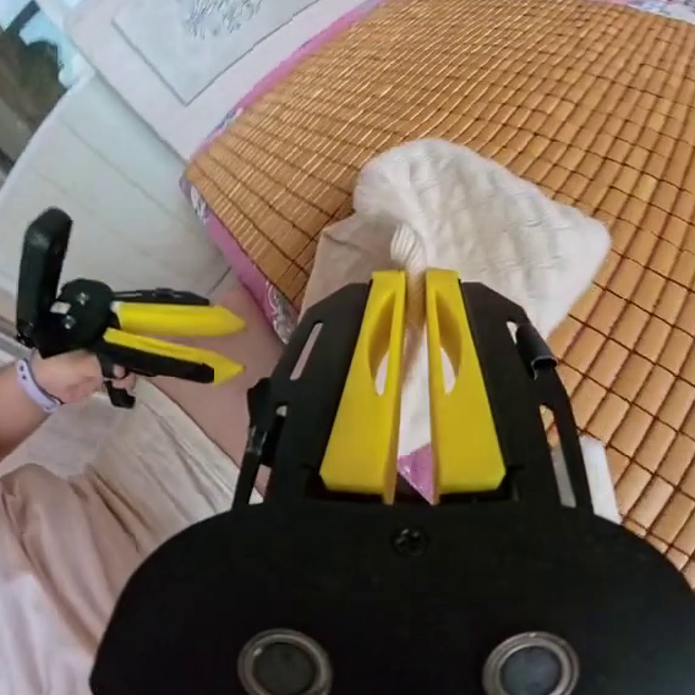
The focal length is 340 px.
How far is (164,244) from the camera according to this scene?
50.41 inches

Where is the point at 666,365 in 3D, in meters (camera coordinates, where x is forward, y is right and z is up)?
(0.234, 0.291, -0.035)

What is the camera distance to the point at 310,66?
780 millimetres

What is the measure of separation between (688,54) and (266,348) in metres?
0.919

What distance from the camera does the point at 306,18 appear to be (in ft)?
2.586

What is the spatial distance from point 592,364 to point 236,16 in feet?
4.064

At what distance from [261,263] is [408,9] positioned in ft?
3.020

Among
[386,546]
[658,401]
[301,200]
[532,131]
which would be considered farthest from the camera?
[301,200]

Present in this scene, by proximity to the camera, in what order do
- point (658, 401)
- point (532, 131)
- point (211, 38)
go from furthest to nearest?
1. point (211, 38)
2. point (532, 131)
3. point (658, 401)

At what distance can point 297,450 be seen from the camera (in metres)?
0.071

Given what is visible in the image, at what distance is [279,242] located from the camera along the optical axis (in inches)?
21.22

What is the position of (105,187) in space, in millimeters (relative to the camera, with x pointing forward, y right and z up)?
(998, -895, 500)

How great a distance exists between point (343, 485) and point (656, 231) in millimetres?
413

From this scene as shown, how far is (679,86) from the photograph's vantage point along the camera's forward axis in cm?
25.5

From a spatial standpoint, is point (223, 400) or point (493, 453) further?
point (223, 400)

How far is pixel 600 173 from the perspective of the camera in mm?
308

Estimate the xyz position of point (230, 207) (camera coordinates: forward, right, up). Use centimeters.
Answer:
(66.8, -25.5, 27.9)

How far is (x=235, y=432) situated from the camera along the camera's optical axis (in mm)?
452

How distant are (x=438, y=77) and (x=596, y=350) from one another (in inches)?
22.61

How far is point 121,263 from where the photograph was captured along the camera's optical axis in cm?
123.0

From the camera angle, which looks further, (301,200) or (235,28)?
(235,28)

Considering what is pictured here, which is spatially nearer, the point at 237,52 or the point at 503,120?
the point at 503,120

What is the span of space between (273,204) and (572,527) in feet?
2.090
